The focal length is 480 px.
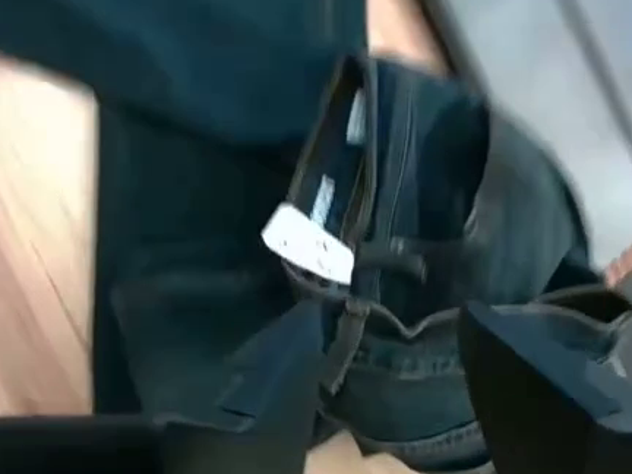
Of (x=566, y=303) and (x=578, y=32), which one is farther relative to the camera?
(x=578, y=32)

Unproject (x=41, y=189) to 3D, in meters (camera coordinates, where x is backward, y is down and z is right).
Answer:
(-0.311, -0.030, -0.173)

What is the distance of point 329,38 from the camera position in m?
0.395

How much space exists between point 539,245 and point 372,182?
11.8 cm

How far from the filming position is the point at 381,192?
275mm

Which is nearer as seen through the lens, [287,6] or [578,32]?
[287,6]

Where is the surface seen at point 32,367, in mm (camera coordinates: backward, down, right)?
(-291, 78, -168)

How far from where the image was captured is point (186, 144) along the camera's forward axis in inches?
12.97

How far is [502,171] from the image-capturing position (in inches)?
12.08

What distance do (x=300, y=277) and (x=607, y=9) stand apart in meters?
2.247

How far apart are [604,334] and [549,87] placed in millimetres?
1664

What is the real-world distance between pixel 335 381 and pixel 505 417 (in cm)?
15.7

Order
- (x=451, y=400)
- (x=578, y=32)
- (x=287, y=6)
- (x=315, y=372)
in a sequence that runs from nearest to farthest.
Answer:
(x=315, y=372), (x=451, y=400), (x=287, y=6), (x=578, y=32)

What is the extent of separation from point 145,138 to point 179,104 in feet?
0.105

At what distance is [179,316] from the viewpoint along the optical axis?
0.943 feet

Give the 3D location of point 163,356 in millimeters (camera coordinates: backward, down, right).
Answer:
(-273, 68, -86)

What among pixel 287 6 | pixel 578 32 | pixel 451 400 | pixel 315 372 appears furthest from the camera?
pixel 578 32

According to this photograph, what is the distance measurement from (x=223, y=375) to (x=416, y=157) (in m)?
0.248

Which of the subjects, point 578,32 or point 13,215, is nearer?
point 13,215

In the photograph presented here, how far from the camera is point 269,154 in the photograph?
33.3 centimetres

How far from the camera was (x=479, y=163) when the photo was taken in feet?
1.041

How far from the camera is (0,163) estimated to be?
0.307 meters

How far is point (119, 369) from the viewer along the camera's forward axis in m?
0.296
